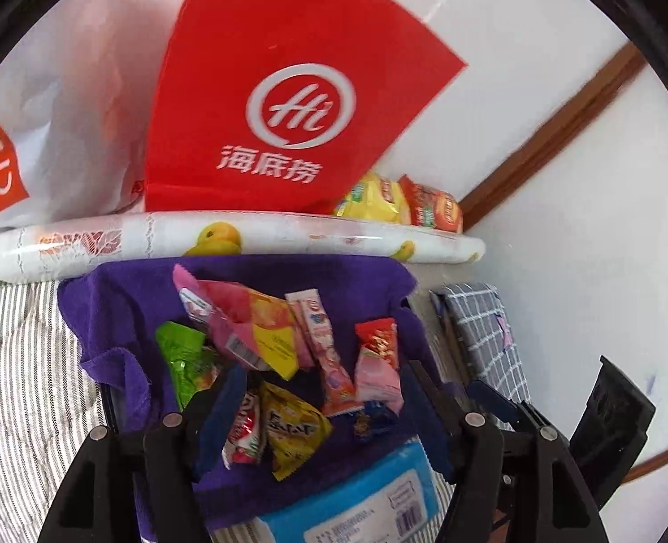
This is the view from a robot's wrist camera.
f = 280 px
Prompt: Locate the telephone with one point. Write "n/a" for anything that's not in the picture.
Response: n/a

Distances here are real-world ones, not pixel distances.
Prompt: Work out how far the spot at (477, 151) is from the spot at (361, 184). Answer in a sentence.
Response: Between the spot at (477, 151) and the spot at (361, 184), the distance is 0.338 metres.

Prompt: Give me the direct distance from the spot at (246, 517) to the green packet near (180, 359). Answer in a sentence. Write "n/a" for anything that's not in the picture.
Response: A string stretched from the spot at (246, 517) to the green packet near (180, 359) would measure 0.121 metres.

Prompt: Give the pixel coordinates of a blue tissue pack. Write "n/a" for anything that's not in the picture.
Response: (355, 511)

